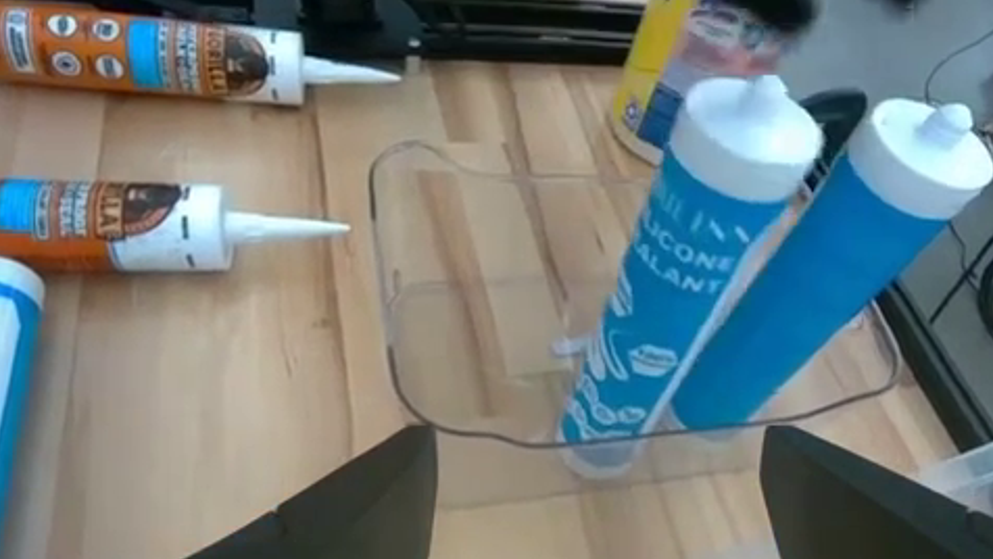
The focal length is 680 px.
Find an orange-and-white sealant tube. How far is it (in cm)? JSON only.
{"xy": [7, 40], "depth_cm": 41.8}
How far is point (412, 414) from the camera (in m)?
0.364
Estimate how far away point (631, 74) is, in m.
0.518
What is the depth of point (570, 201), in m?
0.503
